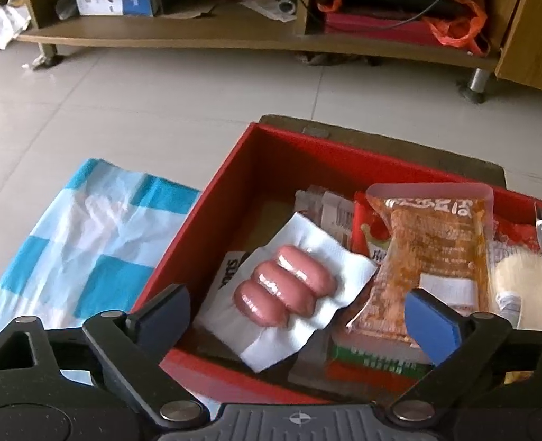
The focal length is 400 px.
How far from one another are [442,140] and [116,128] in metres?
0.669

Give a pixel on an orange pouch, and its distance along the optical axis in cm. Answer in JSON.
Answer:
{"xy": [432, 246], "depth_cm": 22.1}

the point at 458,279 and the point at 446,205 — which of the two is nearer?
the point at 458,279

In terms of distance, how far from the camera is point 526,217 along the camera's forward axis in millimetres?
259

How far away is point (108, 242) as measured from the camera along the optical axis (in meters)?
0.299

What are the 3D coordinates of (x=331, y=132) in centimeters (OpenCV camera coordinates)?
(6.3, -9.2, 40.3)

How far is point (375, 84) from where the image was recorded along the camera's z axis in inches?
32.53

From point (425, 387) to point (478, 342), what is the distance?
27 millimetres

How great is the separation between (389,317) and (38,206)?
682 millimetres

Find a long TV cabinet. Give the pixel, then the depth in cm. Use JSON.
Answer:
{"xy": [248, 40], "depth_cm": 73.5}

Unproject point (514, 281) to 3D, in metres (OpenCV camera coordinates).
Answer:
(0.136, 0.036, 0.191)

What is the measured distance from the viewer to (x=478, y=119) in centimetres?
76.8

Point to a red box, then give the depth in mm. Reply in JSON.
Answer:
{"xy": [257, 157], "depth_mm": 305}

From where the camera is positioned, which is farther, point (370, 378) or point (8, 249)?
point (8, 249)

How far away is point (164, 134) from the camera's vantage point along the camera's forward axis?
2.458 ft

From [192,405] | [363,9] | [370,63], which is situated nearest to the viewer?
[192,405]

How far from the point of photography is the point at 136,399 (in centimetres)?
6.5

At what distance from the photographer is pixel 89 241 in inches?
11.74

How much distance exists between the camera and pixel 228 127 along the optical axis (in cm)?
75.2

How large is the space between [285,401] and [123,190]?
24.4 centimetres
